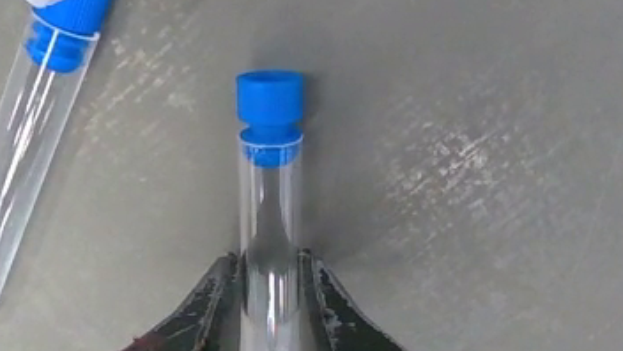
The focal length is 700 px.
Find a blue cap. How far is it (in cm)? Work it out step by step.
Location: (73, 18)
Opposite edges: (34, 10), (96, 35)
Span in pixels = √((96 - 34)² + (35 - 10)²) = 67 px
Actual span ≈ 1.2 cm
Distance from the camera = focal length × actual span / span in pixels = 700 × 1.2 / 67 = 12.5 cm
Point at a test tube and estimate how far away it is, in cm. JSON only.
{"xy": [53, 54], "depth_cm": 13.0}
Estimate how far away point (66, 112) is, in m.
0.141
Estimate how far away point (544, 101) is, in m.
0.139
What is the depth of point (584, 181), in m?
0.145
